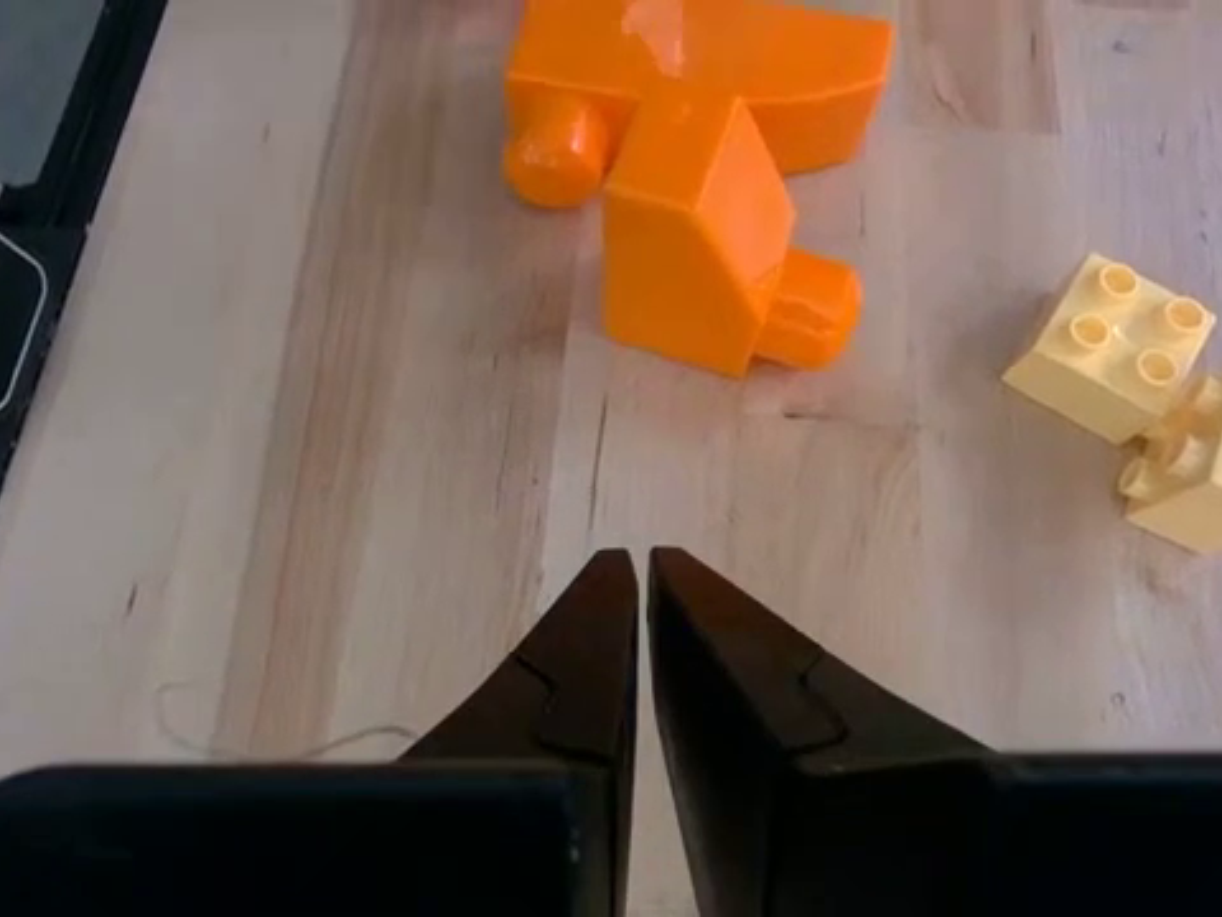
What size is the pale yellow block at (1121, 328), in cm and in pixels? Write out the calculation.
Actual span: about 3.6 cm
Opposite edges: (1072, 418), (1149, 280)
Apparent span = sqrt((1149 - 1072)^2 + (418 - 280)^2) = 158 px
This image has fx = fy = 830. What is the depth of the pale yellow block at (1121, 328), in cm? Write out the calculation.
Distance from the camera = focal length * actual span / apparent span = 830 * 3.6 / 158 = 18.9 cm
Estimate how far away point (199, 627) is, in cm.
19.7
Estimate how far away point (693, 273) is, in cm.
17.6
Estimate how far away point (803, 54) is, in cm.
20.6
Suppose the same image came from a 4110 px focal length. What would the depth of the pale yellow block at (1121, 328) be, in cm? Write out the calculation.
Distance from the camera = focal length * actual span / apparent span = 4110 * 3.6 / 158 = 93.6 cm
